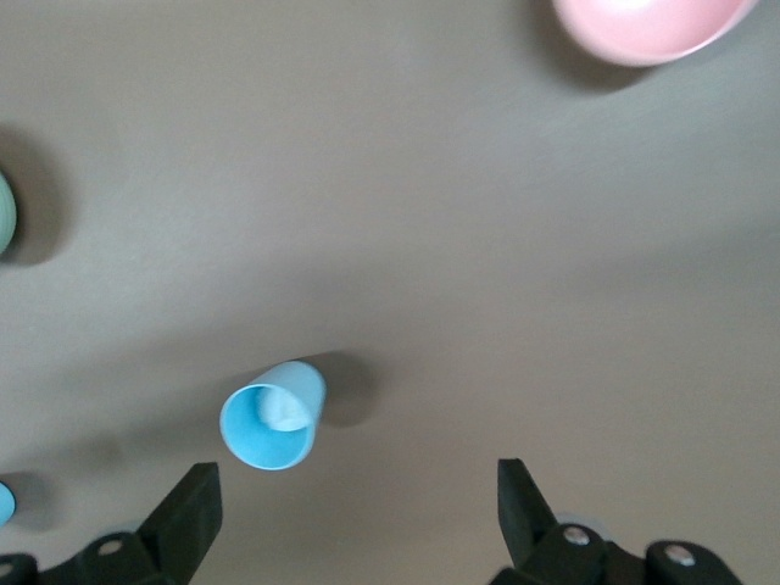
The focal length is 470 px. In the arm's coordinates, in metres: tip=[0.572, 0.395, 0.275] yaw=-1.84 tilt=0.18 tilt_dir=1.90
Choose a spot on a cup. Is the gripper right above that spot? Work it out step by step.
Cup: pixel (269, 419)
Going straight down, the gripper lands at: (421, 297)
Error right in the picture ~ -0.131 m
Error up in the picture ~ -0.104 m
Picture right, in the arm's axes = (cos(yaw), sin(yaw)) = (cos(-1.84), sin(-1.84)) = (-0.266, -0.964)
Picture up, in the arm's axes = (-sin(yaw), cos(yaw)) = (0.964, -0.266)
Move = error right * picture right + error up * picture up = -0.131 * (-0.266, -0.964) + (-0.104) * (0.964, -0.266) = (-0.065, 0.154) m
Target = tip + move = (0.572, 0.395) + (-0.065, 0.154) = (0.507, 0.549) m
Length of the move = sqrt((-0.065)**2 + 0.154**2) = 0.167 m
Lined up (within 0.02 m)? 0.167 >= 0.02, so no
